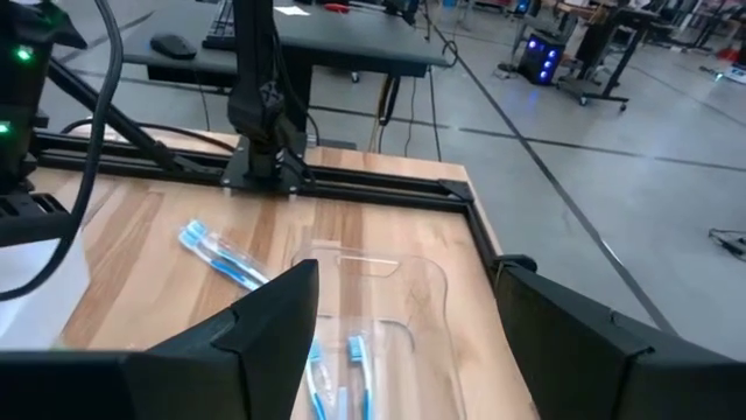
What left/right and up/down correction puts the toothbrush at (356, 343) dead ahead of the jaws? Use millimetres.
Shift it 31 mm to the left and 246 mm down.
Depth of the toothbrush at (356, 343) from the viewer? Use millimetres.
About 446 mm from the camera.
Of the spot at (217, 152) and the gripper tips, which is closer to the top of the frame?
The spot at (217, 152) is nearer the top of the frame than the gripper tips.
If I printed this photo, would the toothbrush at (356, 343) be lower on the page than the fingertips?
Yes.
